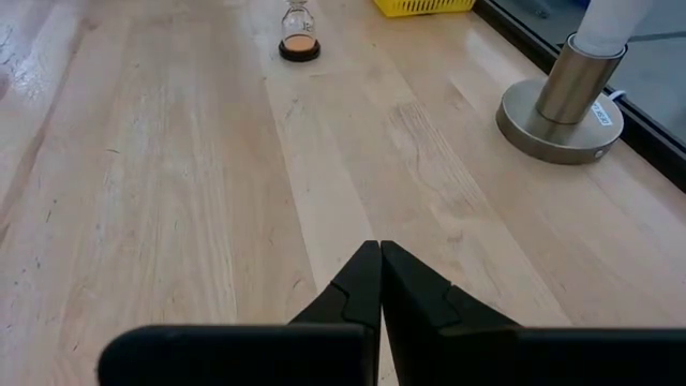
**Question:** how far between pixel (33, 293) and pixel (436, 253)
Give it in mm. Just the number.
**Answer:** 244

**Question:** Tell me how far into the scene pixel (436, 253) sits, measured from the camera. Give it in mm. Just the number.
**Answer:** 229

**Question:** From where the camera is, is pixel (33, 293) the more distant one compared to pixel (198, 131)? (Y/N)
**Answer:** N

**Question:** does pixel (143, 161) sit closer to the lens than pixel (657, 108) does
(Y/N)
**Answer:** Y

**Question:** What is the distance between the camera and pixel (590, 255) (mm)? Just the number.
**Answer:** 232

